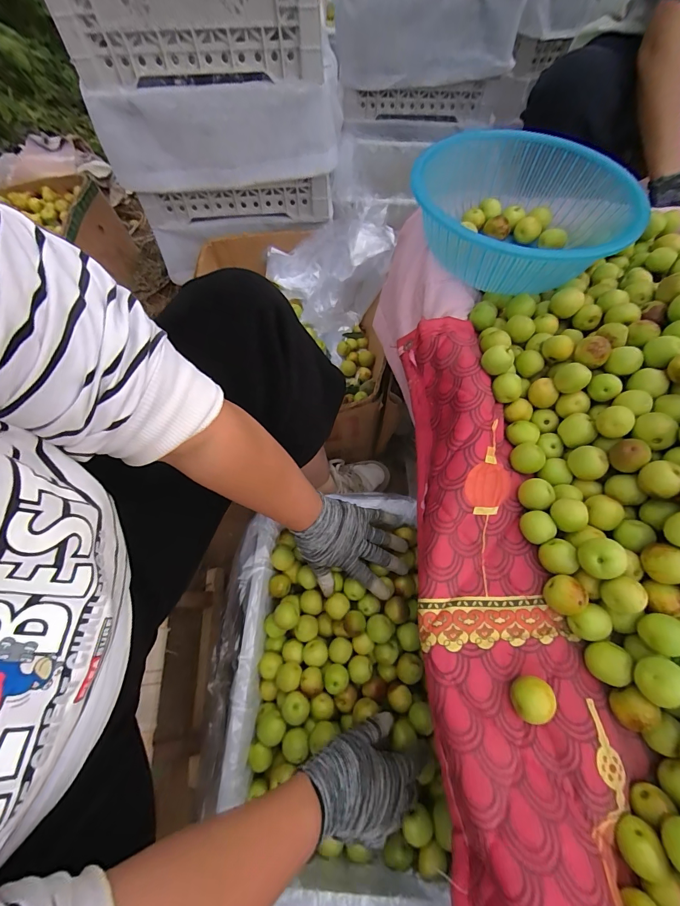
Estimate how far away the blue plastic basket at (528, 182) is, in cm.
46.3
